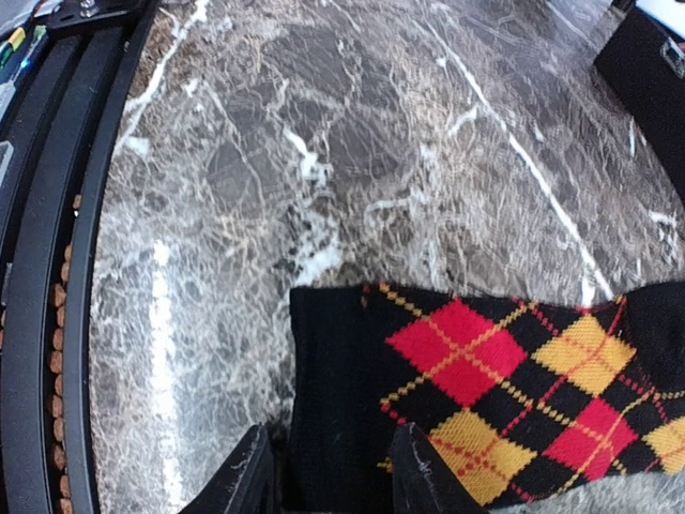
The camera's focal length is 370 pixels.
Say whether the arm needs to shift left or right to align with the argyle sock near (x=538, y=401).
Right

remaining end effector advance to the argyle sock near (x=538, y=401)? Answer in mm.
Roughly 15 mm

